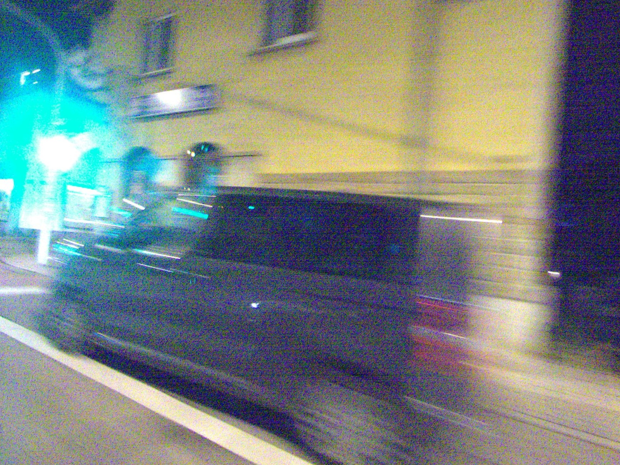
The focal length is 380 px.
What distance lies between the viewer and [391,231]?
8.38 feet

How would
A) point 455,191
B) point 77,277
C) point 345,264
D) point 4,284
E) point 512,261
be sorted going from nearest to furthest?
point 345,264 < point 77,277 < point 512,261 < point 455,191 < point 4,284

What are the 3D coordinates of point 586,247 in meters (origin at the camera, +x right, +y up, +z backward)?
(15.96, -0.84, -21.21)

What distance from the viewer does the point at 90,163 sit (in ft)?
76.0

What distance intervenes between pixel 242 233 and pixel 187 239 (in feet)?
2.37

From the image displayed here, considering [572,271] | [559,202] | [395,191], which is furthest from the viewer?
[559,202]

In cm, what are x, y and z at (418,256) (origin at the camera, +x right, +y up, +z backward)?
(70, -15, -242)

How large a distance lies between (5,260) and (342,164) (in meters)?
9.30

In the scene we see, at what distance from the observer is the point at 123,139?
417 inches

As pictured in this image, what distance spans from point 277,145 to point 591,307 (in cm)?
1180

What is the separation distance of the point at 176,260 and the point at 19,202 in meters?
23.2

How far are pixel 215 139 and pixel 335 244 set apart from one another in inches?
267

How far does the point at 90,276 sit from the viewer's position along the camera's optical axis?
3912mm

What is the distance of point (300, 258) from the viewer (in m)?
2.69

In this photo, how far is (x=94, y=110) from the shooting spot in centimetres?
1076

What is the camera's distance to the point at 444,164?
5.96m

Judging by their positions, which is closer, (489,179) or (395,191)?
(489,179)

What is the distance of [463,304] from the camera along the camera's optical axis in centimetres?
224

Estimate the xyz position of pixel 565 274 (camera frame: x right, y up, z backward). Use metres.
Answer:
(15.00, -2.36, -21.51)

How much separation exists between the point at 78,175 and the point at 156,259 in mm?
22759

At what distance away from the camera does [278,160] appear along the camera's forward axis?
7.72m

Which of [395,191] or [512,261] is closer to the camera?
[512,261]
